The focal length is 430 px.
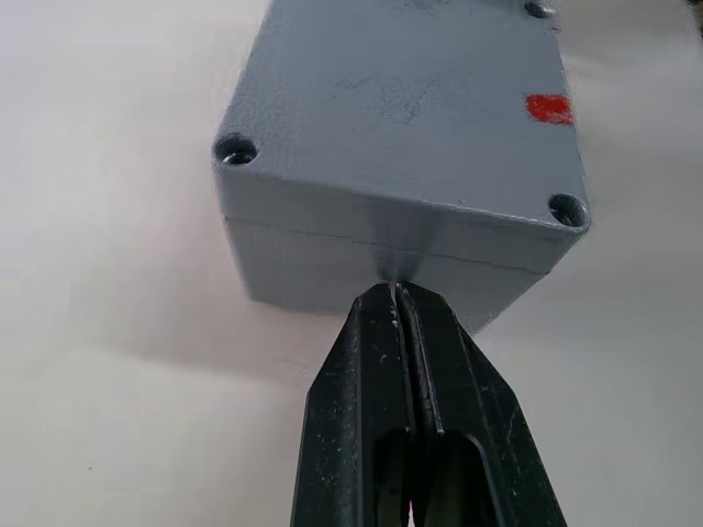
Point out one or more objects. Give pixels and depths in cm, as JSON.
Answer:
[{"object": "lid", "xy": [406, 99], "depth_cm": 8.7}]

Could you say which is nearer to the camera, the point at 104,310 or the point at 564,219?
the point at 564,219

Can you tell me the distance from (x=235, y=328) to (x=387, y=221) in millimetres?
62

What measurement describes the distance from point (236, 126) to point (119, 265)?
7.2 cm

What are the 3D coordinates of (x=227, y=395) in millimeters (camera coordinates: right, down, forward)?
(-32, 34, 112)

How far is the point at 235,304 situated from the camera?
0.124 meters

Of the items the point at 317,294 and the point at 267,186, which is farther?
the point at 317,294

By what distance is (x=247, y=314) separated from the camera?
123mm

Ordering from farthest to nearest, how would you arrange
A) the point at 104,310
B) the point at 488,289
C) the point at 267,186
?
the point at 104,310 → the point at 488,289 → the point at 267,186

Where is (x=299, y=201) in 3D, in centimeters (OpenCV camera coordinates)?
(-0.9, -1.1, 7.7)

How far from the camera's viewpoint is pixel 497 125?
8.7cm

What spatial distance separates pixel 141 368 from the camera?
11.3 centimetres

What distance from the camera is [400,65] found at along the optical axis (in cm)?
9.2

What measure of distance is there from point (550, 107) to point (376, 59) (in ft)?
0.130

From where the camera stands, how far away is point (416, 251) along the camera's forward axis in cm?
8.6

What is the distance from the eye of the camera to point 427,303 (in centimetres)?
8.7

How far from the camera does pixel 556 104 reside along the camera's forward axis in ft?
0.311

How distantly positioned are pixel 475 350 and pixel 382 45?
6.7 centimetres
